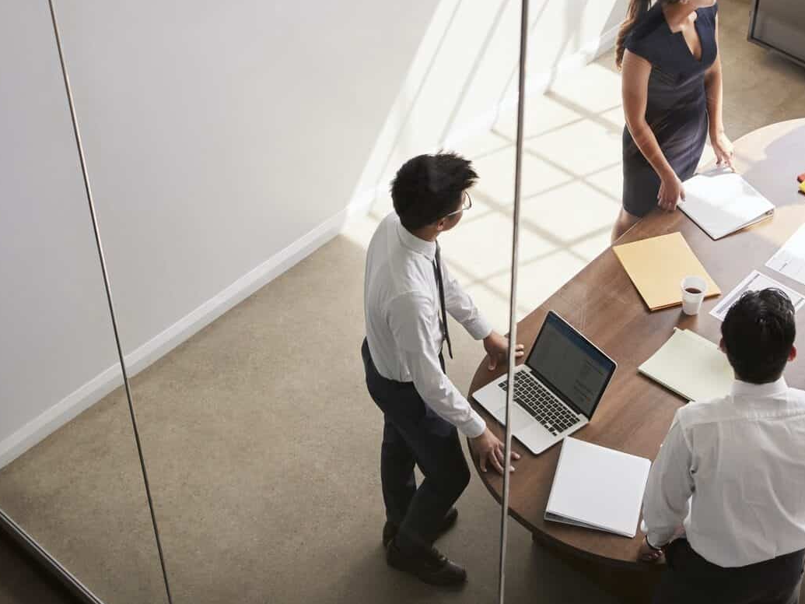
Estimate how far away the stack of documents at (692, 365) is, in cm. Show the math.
Edge pixels: (658, 349), (730, 390)
Physical size ≈ 21.2 cm
Size in pixels = √((730 − 658)² + (390 − 349)²) = 83 px
Focal length ≈ 1200 px
Distance from the camera = focal length × physical size / size in pixels = 1200 × 21.2 / 83 = 306.5 cm
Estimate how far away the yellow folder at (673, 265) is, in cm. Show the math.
Edge pixels: (612, 249), (719, 294)
Physical size ≈ 31.6 cm
Size in pixels = √((719 − 612)² + (294 − 249)²) = 116 px
Distance from the camera = focal length × physical size / size in pixels = 1200 × 31.6 / 116 = 326.9 cm
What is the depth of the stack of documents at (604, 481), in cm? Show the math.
Edge pixels: (553, 477), (643, 498)
Physical size ≈ 21.6 cm
Size in pixels = √((643 − 553)² + (498 − 477)²) = 92 px
Distance from the camera = focal length × physical size / size in pixels = 1200 × 21.6 / 92 = 281.7 cm
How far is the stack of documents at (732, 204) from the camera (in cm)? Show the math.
Edge pixels: (694, 175), (750, 225)
Physical size ≈ 21.8 cm
Size in pixels = √((750 − 694)² + (225 − 175)²) = 75 px
Distance from the camera = focal length × physical size / size in pixels = 1200 × 21.8 / 75 = 348.8 cm
